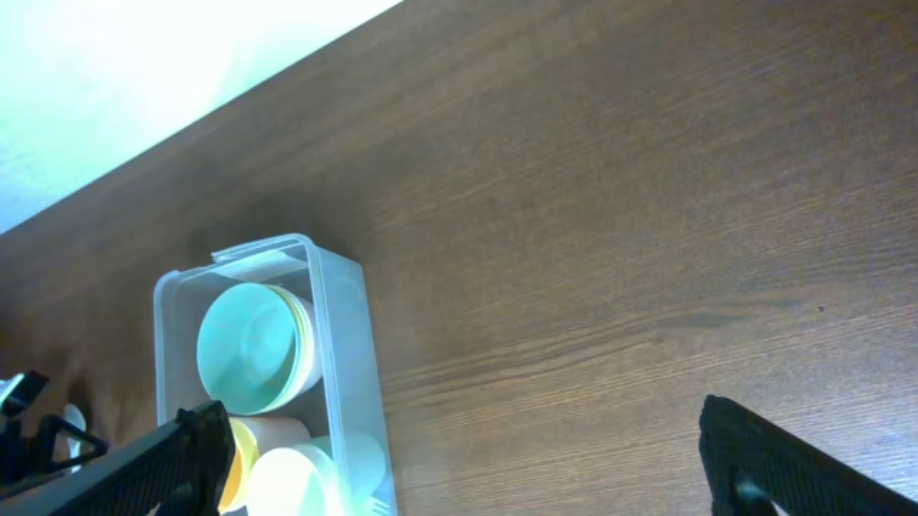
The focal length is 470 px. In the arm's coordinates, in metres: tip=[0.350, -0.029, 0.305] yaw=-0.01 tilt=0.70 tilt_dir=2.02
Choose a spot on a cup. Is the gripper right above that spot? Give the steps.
Cup: at (263, 435)
Spot straight below the gripper: (588, 364)
Gap right in the picture ≈ -0.260 m
Gap up in the picture ≈ -0.063 m
Picture right, in the arm's axes = (cos(yaw), sin(yaw)) = (cos(-0.01), sin(-0.01)) = (1.000, -0.010)
Picture up, in the arm's axes = (-sin(yaw), cos(yaw)) = (0.010, 1.000)
Move = gap right × picture right + gap up × picture up = -0.260 × (1.000, -0.010) + (-0.063) × (0.010, 1.000) = (-0.261, -0.060) m
New position = tip + move = (0.350, -0.029) + (-0.261, -0.060) = (0.089, -0.089) m
Length of the move = √((-0.261)² + (-0.060)²) = 0.268 m
Lined up (within 0.02 m)? 0.268 ≥ 0.02, so no
